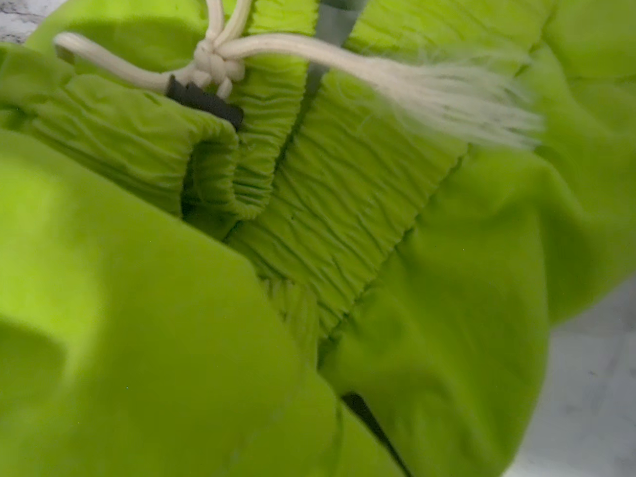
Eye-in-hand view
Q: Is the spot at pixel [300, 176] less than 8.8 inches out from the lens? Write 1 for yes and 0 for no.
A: 1
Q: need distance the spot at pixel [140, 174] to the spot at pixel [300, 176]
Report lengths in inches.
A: 1.8 inches
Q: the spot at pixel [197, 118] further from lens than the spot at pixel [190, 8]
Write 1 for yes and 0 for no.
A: 0
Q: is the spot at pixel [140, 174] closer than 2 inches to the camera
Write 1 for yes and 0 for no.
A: 0
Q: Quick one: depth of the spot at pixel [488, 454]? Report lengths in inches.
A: 4.0 inches
